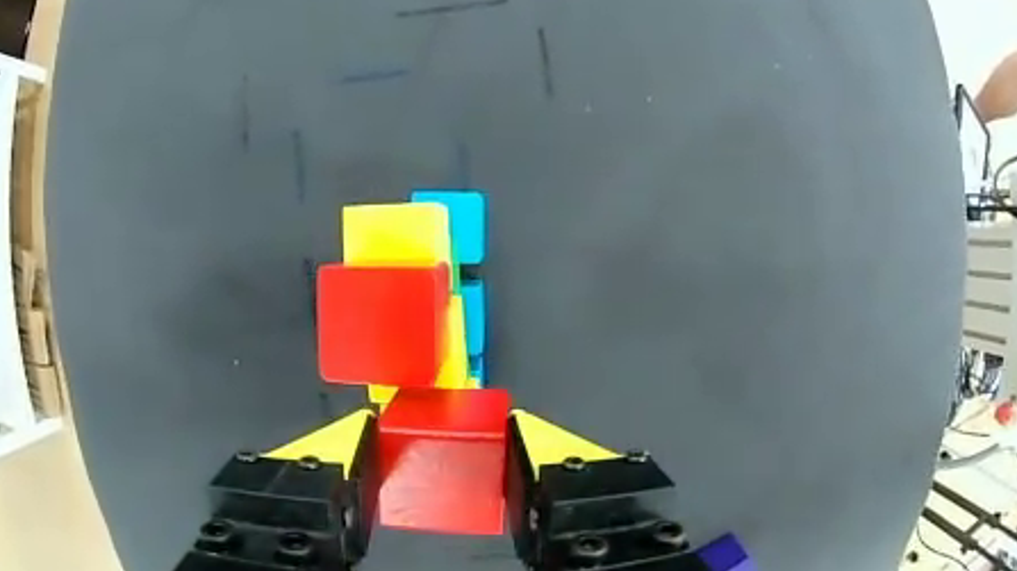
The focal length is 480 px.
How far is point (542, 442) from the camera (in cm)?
9.2
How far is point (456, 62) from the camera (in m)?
0.231
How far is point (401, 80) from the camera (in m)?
0.234
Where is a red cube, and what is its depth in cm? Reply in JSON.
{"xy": [378, 315], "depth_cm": 11.4}
